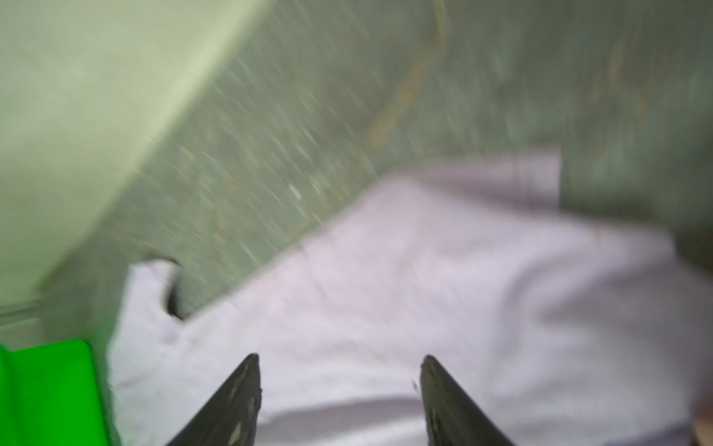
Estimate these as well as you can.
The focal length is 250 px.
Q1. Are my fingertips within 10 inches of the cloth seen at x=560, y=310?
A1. yes

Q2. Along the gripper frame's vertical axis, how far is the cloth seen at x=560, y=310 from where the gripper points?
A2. down 0.8 inches

